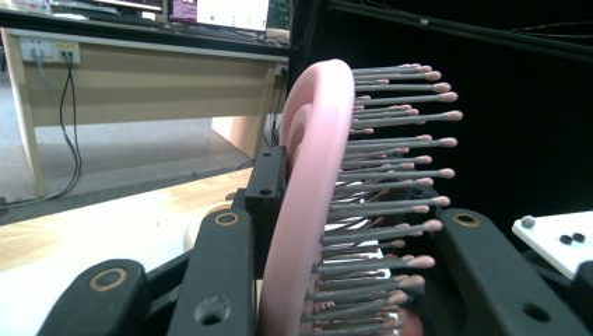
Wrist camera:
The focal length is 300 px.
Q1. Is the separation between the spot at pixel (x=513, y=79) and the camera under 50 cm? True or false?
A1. False

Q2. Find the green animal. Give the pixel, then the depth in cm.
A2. Green animal not visible

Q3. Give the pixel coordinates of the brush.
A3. (x=308, y=203)

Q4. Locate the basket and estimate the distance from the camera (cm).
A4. Not in frame

